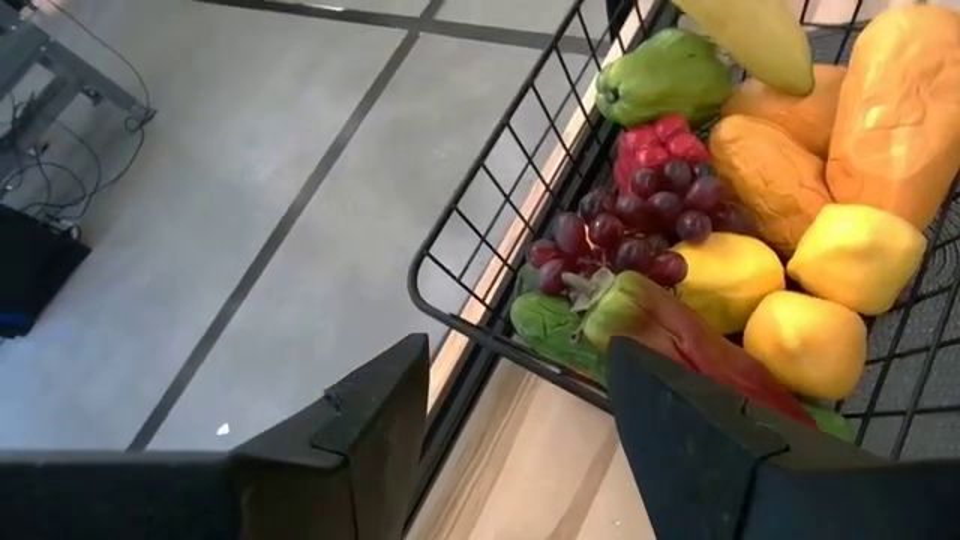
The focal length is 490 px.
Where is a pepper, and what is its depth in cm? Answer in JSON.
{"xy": [632, 308], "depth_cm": 20.1}
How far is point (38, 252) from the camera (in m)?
2.014
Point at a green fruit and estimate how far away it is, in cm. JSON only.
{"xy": [545, 321], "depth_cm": 25.4}
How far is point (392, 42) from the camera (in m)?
1.938
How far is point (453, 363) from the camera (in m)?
0.340
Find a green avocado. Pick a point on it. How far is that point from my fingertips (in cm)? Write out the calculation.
Where the fingertips would meet: at (528, 359), depth: about 11.0 cm
Green avocado: at (665, 80), depth: about 29.9 cm
Forward = object depth - fingertip depth = 29.9 - 11.0 = 18.9 cm
Right of the fingertips: about 10.2 cm
Down from the fingertips: about -13.9 cm
Distance = sqrt(forward^2 + right^2 + down^2) = sqrt(18.9^2 + 10.2^2 + (-13.9)^2) = 25.6 cm
